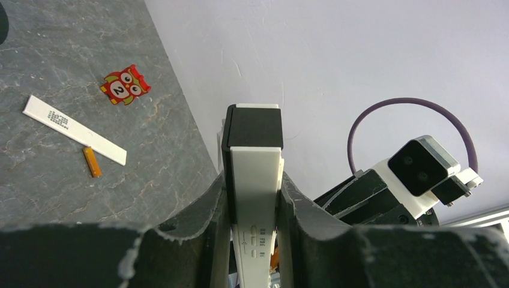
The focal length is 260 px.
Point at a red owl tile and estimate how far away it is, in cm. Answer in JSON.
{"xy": [124, 87], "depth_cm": 42.9}
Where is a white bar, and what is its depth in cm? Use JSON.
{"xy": [38, 110], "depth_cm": 30.7}
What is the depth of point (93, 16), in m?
0.482
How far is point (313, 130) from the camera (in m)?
0.771
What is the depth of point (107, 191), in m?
0.366
